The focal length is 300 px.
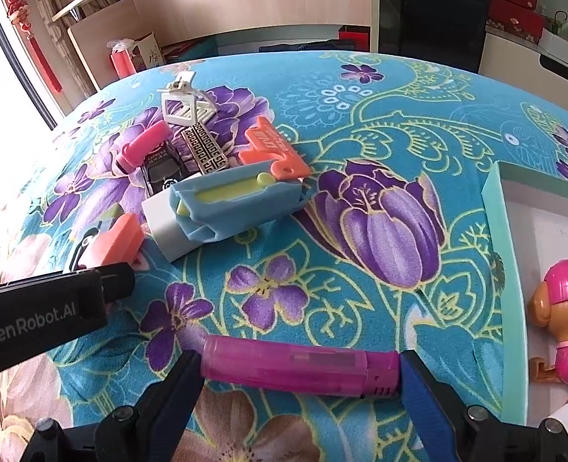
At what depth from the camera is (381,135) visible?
20.9 cm

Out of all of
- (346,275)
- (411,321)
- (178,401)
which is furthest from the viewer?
(346,275)

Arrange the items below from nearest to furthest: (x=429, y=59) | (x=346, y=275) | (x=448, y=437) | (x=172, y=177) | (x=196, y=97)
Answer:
1. (x=448, y=437)
2. (x=346, y=275)
3. (x=172, y=177)
4. (x=196, y=97)
5. (x=429, y=59)

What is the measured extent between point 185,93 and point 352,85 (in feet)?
0.51

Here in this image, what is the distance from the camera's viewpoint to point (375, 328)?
127 mm

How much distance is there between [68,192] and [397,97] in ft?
1.07

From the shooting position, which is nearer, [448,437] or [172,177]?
[448,437]

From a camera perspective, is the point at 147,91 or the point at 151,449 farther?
the point at 147,91

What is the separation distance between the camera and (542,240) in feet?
0.45

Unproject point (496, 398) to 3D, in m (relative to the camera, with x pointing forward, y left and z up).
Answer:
(0.094, -0.101, -0.075)

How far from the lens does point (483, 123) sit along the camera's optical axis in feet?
0.69

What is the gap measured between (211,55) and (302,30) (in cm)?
53.9

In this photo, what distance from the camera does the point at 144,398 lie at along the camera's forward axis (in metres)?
0.07

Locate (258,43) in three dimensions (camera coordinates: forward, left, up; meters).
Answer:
(1.432, 0.155, 1.084)

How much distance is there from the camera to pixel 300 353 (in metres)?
0.11

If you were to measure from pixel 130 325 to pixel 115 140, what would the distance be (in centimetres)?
22.5

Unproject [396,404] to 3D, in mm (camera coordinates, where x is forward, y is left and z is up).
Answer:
(103, -48, -73)

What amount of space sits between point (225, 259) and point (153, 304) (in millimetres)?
50

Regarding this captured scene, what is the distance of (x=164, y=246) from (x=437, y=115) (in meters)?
0.24

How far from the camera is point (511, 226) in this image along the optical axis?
0.483 feet

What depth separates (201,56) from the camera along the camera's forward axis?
139.0 centimetres

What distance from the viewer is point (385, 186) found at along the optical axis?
181 millimetres

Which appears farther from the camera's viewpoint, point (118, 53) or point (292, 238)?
point (118, 53)
